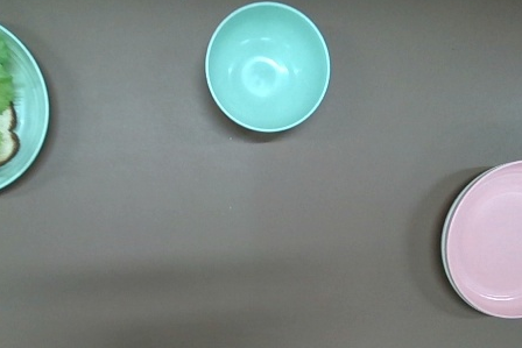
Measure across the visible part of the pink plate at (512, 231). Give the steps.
True size ≈ 19.5 cm
Opposite edges: (510, 163), (510, 317)
Size in pixels = 317 − 163 = 154 px
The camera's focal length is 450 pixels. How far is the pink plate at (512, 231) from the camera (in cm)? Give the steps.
Distance = focal length × true size / size in pixels = 450 × 19.5 / 154 = 57.0 cm
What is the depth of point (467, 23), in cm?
54.3
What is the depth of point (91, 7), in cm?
50.9
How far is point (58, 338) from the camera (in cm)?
55.0
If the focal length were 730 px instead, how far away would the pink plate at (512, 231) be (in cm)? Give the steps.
Distance = focal length × true size / size in pixels = 730 × 19.5 / 154 = 92.4 cm
